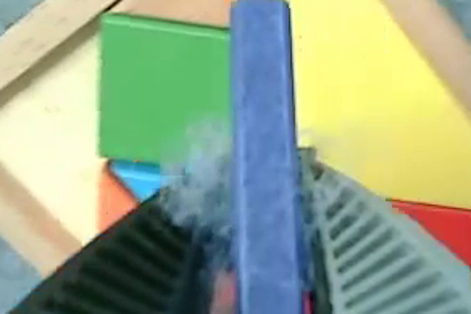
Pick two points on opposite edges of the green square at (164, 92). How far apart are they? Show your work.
True size ≈ 3.4 cm
Opposite edges: (163, 163), (167, 21)
Size in the image = √((167 − 163)² + (163 − 21)²) = 142 px
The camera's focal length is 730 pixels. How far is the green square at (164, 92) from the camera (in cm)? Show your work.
Depth = focal length × true size / size in the image = 730 × 3.4 / 142 = 17.5 cm
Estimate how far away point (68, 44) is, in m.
0.166
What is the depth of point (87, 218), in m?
0.187
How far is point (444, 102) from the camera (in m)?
0.163
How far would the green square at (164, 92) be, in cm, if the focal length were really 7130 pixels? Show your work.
Depth = focal length × true size / size in the image = 7130 × 3.4 / 142 = 170.7 cm
